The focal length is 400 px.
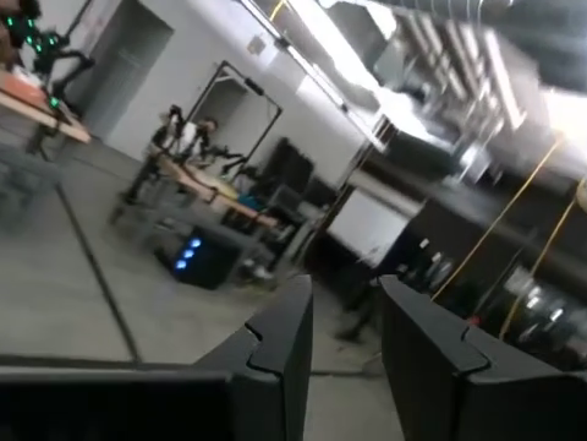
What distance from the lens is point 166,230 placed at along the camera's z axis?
365.5 cm

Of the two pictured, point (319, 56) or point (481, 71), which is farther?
point (319, 56)

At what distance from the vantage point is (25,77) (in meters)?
2.65

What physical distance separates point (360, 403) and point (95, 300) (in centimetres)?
229.7

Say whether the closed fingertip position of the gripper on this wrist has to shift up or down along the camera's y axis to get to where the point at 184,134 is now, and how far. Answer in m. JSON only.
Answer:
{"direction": "up", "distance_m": 0.794}

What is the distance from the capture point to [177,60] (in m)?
4.95

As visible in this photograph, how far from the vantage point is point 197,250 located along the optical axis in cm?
345.7

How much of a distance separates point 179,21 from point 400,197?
3.59 m

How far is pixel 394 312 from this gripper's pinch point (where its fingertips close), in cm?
2.4

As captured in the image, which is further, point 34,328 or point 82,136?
point 82,136

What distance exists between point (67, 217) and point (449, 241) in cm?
420.7

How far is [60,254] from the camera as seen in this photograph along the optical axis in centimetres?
275.7

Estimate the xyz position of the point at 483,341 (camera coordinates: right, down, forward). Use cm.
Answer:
(3.3, 2.1, 6.6)

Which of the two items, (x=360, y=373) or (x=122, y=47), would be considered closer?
(x=360, y=373)

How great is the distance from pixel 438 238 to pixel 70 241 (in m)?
4.10

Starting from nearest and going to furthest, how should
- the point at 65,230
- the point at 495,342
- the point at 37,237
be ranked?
the point at 495,342 → the point at 37,237 → the point at 65,230

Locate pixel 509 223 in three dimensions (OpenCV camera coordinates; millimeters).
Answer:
(2620, 38, 4692)

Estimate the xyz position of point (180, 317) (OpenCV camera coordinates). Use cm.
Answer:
(-83.7, 72.3, 296.3)

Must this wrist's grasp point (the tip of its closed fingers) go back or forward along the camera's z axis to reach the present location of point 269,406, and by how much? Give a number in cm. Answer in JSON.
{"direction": "back", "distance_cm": 5.9}

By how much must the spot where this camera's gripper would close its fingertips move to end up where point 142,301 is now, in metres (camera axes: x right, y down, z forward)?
(-1.085, 0.559, 2.735)

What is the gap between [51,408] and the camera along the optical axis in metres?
0.04

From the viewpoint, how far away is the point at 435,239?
16.672 feet

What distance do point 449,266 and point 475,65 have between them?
2.48 m

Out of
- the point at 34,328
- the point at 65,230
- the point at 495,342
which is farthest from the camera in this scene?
the point at 65,230

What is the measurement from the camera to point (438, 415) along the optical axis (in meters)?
0.07

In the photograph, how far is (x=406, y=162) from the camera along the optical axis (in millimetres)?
5558

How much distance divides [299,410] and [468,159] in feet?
17.05
